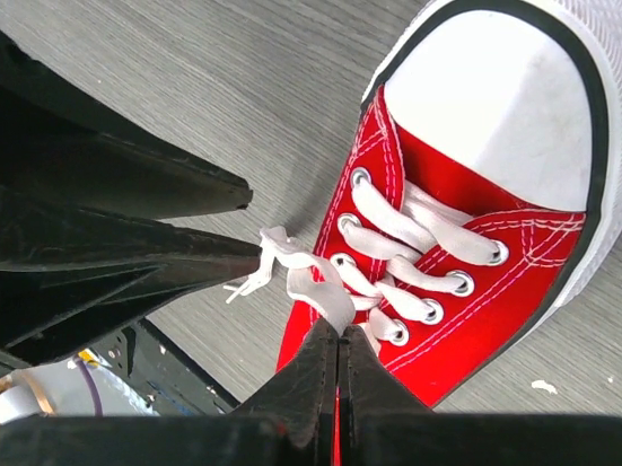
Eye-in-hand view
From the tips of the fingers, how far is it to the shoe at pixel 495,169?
6.4 centimetres
